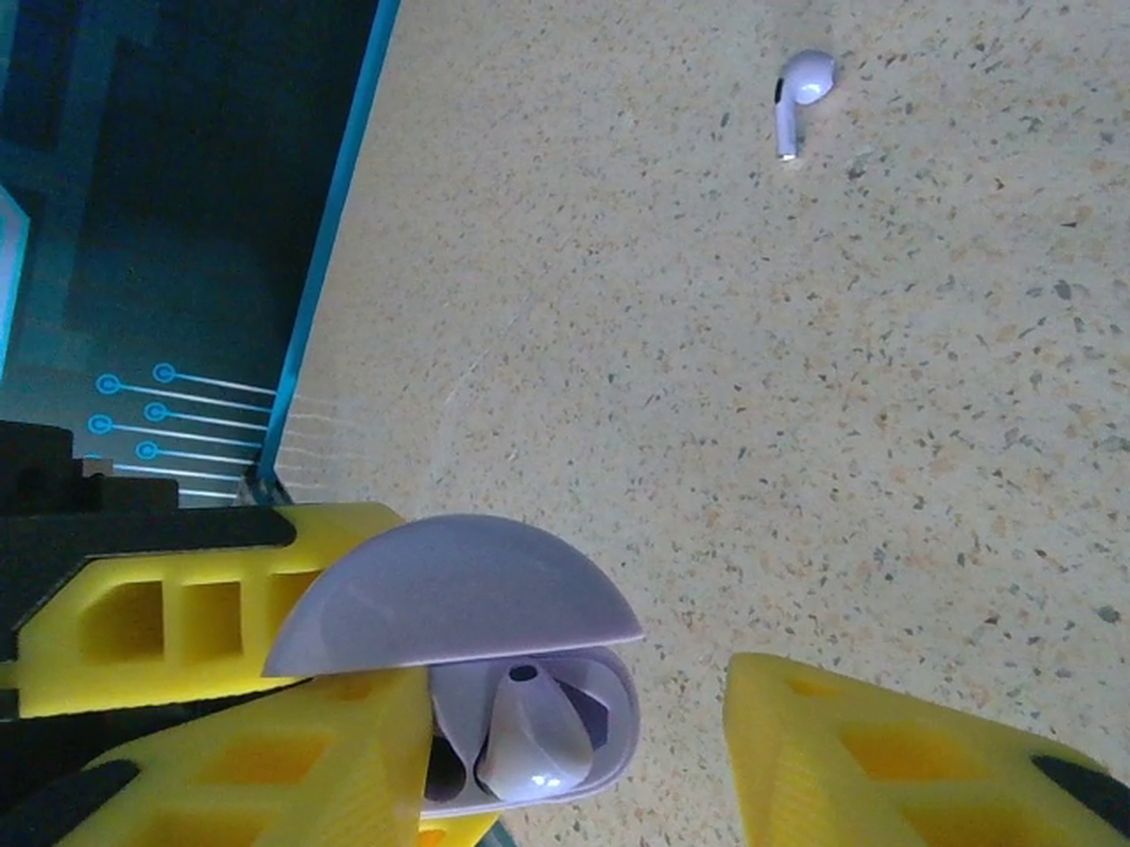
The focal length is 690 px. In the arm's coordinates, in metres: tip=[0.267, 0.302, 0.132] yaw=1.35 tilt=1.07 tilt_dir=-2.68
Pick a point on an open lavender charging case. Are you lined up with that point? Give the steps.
Open lavender charging case: at (451, 600)
Spot straight below the gripper: (577, 687)
Gap right in the image ≈ 0.004 m
Gap up in the image ≈ 0.011 m
Image right, in the arm's axes = (cos(yaw), sin(yaw)) = (cos(1.35), sin(1.35)) = (0.219, 0.976)
Image up, in the arm's axes = (-sin(yaw), cos(yaw)) = (-0.976, 0.219)
Move = gap right × image right + gap up × image up = 0.004 × (0.219, 0.976) + 0.011 × (-0.976, 0.219) = (-0.010, 0.006) m
Goal = tip + move = (0.267, 0.302) + (-0.010, 0.006) = (0.257, 0.308) m
Length of the move = √((-0.010)² + 0.006²) = 0.012 m
Lined up (within 0.02 m)? 0.012 < 0.02, so yes
